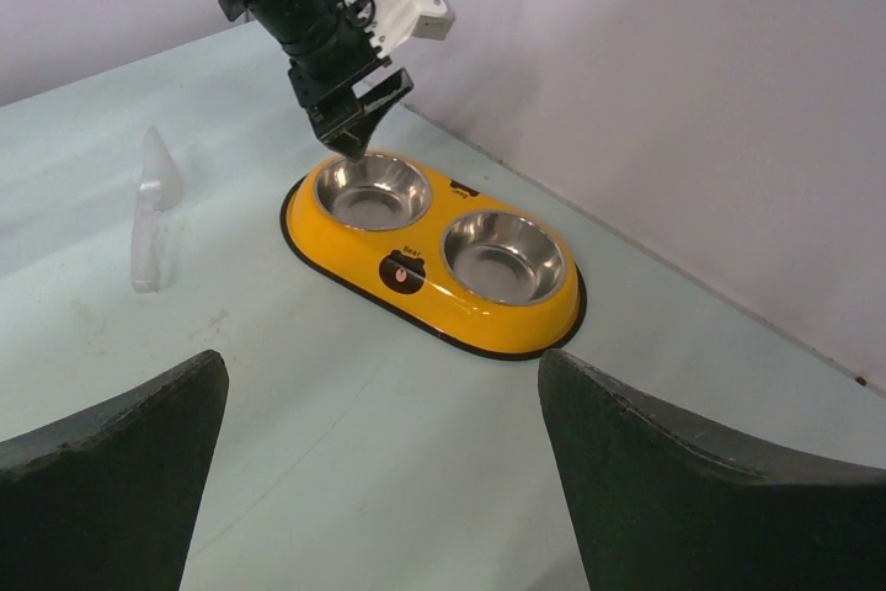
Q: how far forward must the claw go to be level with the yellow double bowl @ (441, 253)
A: About 31.3 centimeters
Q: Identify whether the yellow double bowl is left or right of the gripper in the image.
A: Right
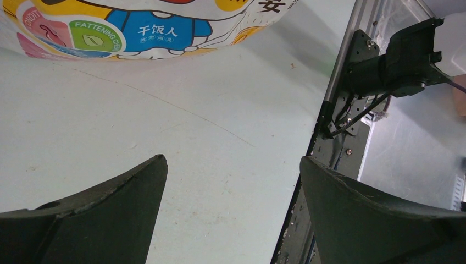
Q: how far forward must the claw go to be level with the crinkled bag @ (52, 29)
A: About 5.9 centimeters
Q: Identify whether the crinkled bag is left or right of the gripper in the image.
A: Left
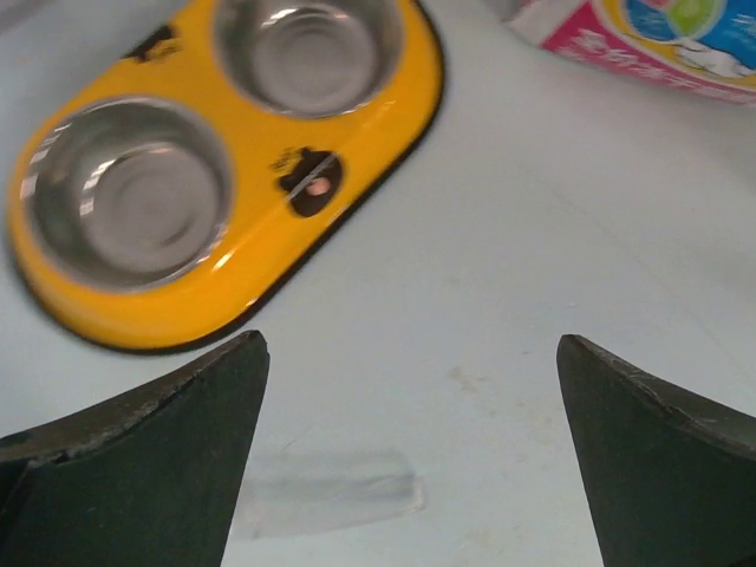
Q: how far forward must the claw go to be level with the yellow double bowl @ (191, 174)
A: About 22.4 centimeters
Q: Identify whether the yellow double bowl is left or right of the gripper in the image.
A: Left
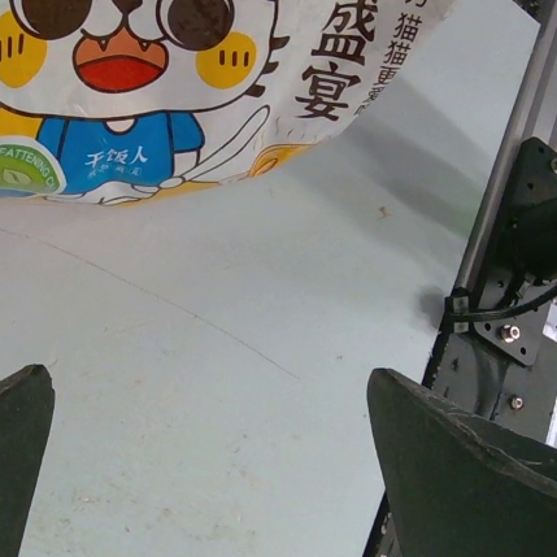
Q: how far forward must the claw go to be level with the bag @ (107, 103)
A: About 11.1 centimeters
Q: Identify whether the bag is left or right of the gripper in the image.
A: Left
